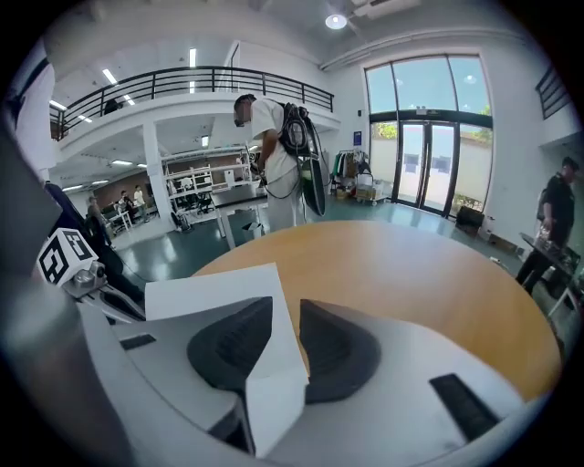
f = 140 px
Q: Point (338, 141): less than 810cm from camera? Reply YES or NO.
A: YES
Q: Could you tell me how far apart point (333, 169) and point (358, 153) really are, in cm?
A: 95.7
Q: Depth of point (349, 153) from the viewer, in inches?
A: 143.5
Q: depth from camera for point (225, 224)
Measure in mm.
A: 1070
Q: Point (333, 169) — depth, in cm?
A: 422.5
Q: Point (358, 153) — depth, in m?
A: 3.462
